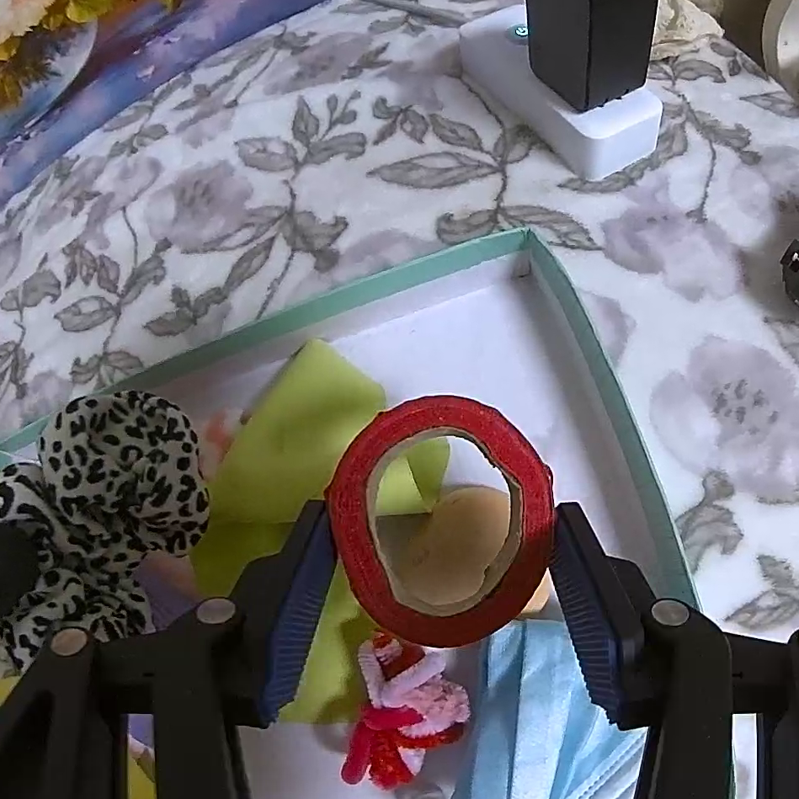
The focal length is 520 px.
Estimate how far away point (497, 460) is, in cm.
11.3
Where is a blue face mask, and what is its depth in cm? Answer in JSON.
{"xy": [529, 735], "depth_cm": 12.1}
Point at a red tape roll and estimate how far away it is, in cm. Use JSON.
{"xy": [428, 423], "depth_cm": 11.7}
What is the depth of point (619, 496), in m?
0.166
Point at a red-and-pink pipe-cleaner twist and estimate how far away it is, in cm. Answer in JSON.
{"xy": [402, 718], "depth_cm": 13.9}
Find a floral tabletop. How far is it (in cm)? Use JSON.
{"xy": [764, 457], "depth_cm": 16.5}
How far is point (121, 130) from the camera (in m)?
0.315
